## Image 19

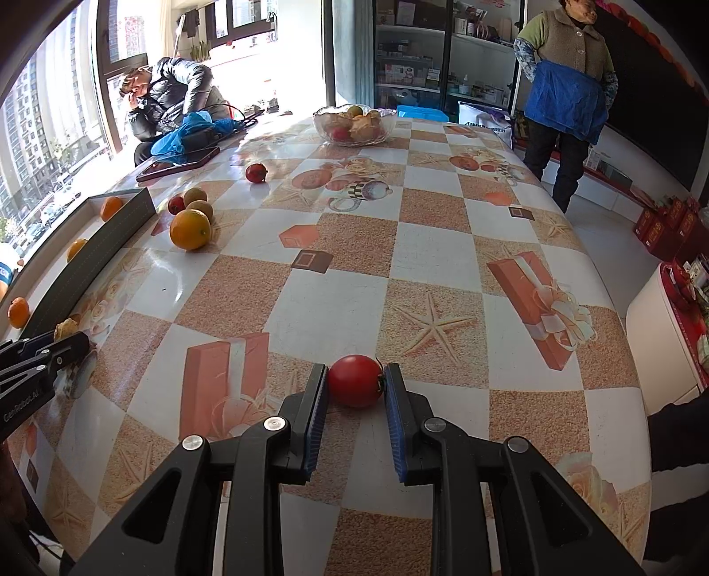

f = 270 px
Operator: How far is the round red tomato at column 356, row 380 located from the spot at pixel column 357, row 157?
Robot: 11.7 in
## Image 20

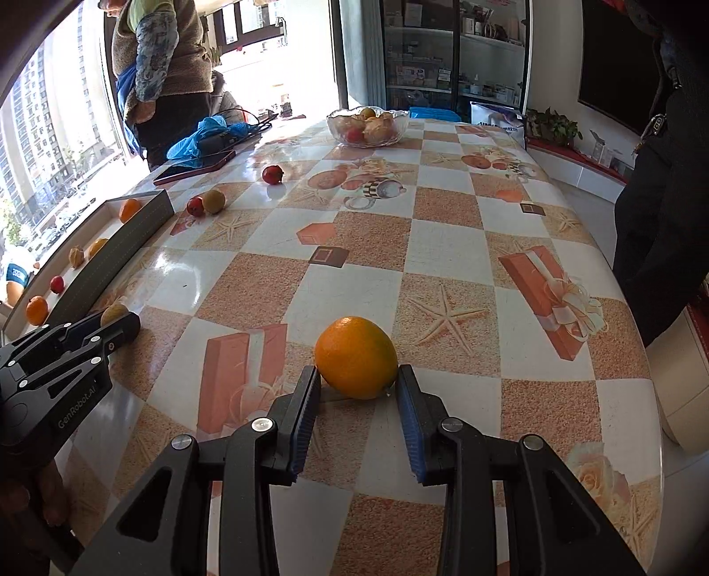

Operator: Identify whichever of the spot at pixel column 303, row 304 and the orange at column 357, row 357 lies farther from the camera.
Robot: the spot at pixel column 303, row 304
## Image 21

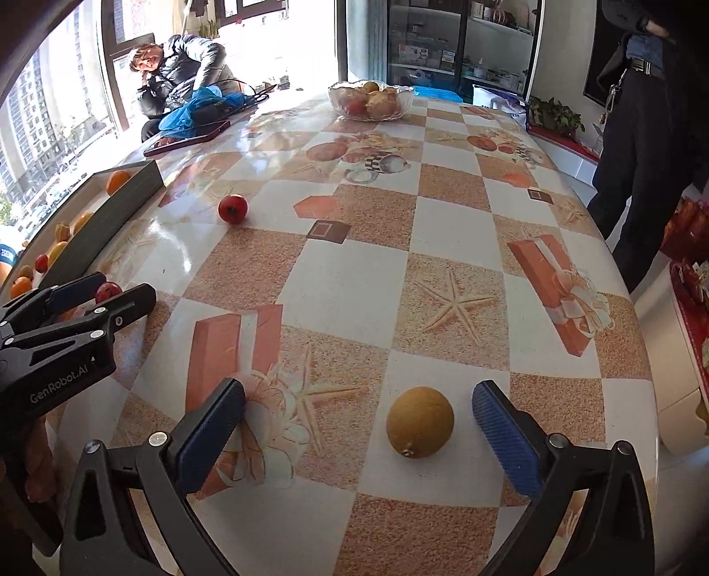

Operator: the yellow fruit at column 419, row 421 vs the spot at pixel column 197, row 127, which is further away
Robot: the spot at pixel column 197, row 127
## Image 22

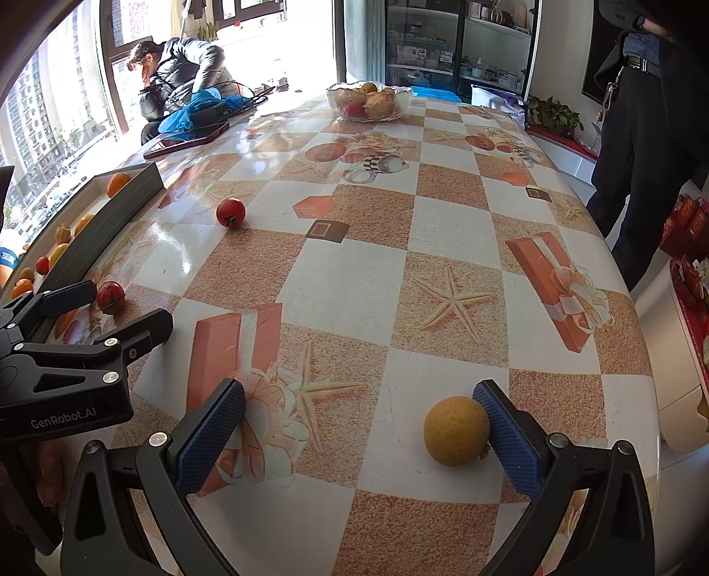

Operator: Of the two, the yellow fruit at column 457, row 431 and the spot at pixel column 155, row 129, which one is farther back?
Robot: the spot at pixel column 155, row 129
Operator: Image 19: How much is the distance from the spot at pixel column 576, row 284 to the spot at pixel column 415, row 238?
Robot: 5.4 in
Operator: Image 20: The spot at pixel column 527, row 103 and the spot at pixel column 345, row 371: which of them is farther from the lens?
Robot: the spot at pixel column 527, row 103
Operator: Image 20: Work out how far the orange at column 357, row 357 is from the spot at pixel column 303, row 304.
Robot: 2.7 in
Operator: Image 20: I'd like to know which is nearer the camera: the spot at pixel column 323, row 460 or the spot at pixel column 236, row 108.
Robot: the spot at pixel column 323, row 460
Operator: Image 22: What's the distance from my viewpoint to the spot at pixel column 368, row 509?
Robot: 3.3 in
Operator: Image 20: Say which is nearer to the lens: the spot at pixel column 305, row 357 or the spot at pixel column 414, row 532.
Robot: the spot at pixel column 414, row 532
